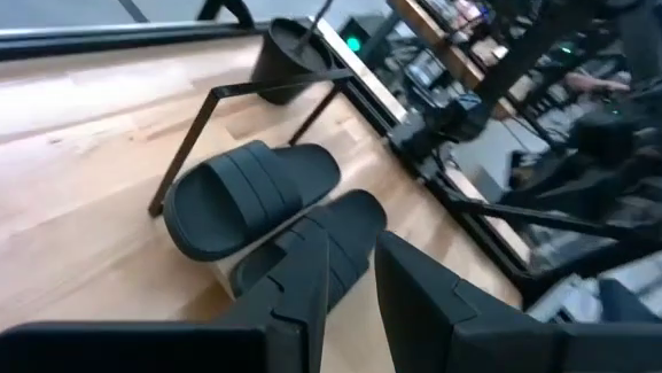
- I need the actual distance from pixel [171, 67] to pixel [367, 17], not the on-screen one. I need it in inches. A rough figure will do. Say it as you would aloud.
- eighty-three inches
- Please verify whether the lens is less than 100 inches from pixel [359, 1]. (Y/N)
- N
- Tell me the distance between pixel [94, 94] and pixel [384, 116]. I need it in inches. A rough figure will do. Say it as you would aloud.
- twenty-two inches
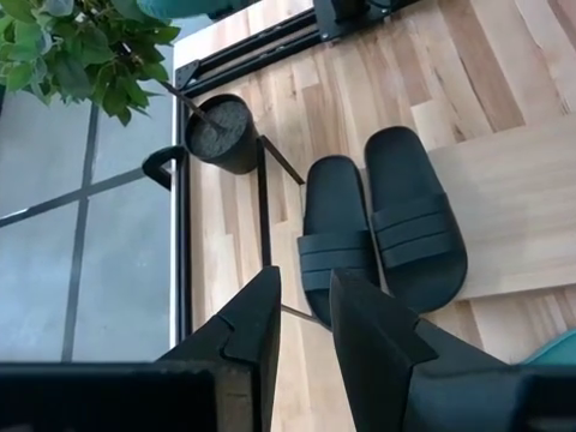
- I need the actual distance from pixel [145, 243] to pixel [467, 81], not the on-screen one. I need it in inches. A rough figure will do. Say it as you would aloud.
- sixty-six inches
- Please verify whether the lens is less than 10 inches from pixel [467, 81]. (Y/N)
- N
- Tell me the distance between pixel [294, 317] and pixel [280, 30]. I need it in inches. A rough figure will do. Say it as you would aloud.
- twenty-two inches
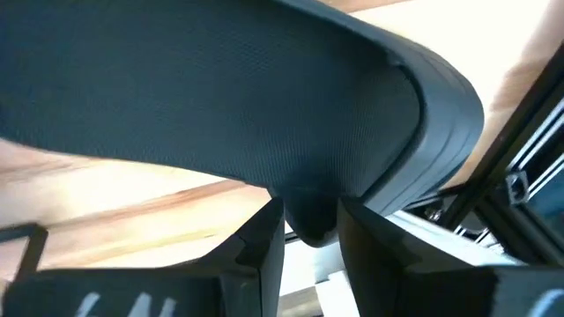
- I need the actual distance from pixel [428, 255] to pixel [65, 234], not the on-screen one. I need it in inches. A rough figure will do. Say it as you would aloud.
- eight inches
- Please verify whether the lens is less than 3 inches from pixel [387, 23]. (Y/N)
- N
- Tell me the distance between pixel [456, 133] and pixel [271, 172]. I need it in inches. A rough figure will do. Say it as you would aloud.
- four inches
